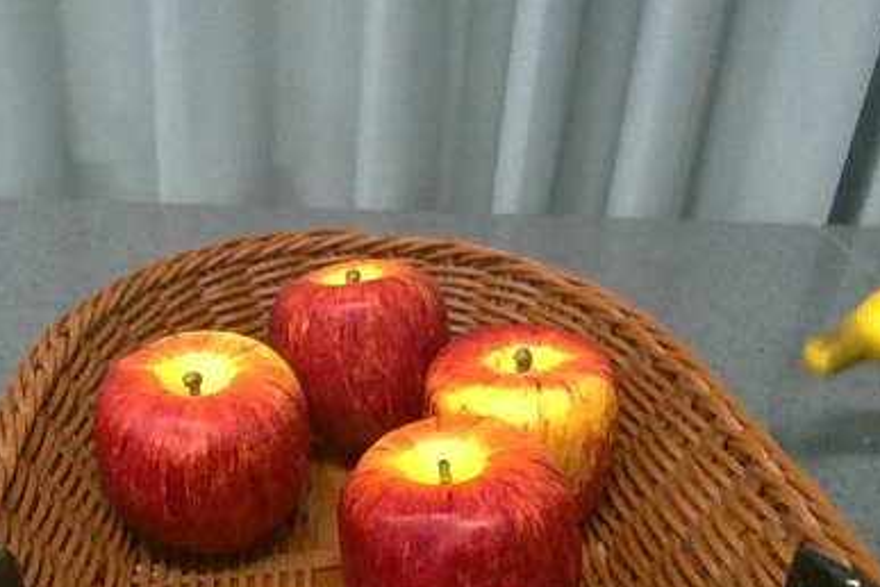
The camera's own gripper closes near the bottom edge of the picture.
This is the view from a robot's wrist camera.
**Is the gripper more to the left than the apple basket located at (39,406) is? (yes/no)**
no

**Along the tool's pointing axis, how far past the tip is the apple basket? Answer in centimetres. Roughly is fine. Don't use digits.**
seventeen centimetres

**Could you tell me how far to the left or right the apples is from the fingers? Answer in centimetres. Roughly is fine. Don't use digits.**
right by three centimetres

